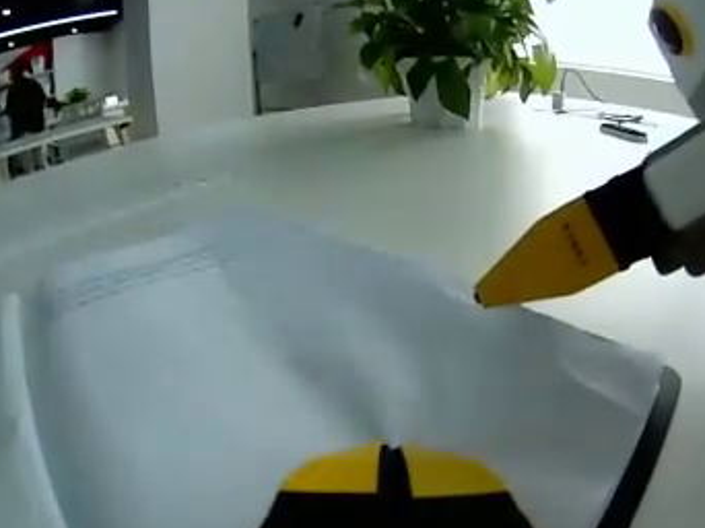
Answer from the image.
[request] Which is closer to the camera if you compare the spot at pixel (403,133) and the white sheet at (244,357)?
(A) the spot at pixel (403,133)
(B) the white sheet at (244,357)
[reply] B
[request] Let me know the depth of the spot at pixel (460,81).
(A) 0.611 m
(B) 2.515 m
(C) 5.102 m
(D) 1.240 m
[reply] A
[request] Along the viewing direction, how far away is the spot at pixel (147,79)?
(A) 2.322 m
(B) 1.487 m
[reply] A
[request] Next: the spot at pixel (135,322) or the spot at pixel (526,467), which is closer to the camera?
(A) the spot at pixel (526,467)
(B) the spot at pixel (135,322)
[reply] A
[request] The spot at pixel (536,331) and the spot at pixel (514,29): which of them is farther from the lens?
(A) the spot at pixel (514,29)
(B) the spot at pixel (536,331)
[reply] A
